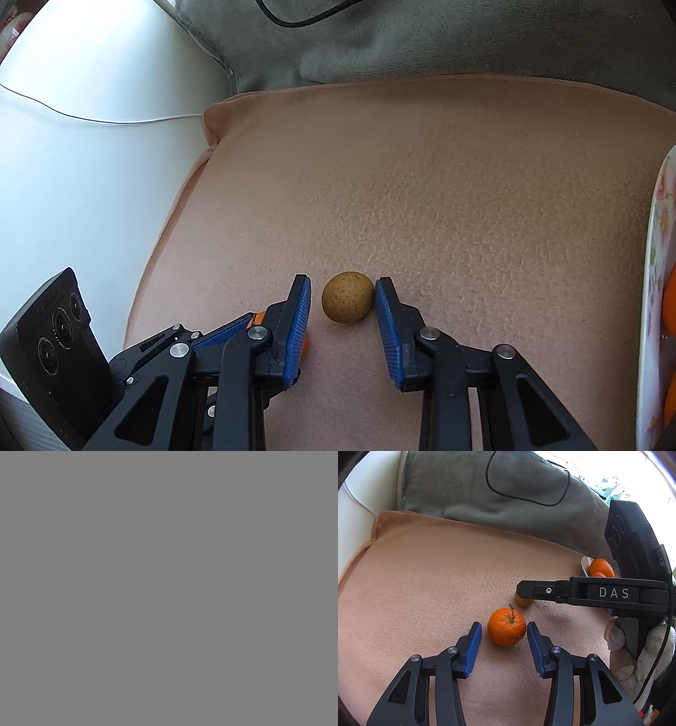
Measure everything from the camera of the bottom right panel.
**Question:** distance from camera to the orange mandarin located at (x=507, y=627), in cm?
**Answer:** 10.8 centimetres

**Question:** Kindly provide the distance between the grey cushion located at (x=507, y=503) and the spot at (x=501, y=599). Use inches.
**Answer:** 7.4 inches

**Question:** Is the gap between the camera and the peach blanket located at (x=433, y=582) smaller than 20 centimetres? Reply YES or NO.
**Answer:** YES

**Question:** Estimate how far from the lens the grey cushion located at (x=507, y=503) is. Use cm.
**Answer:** 20.9 centimetres

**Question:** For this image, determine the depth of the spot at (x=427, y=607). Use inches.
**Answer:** 4.7 inches

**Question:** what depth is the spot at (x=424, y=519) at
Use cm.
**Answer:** 19.3 centimetres

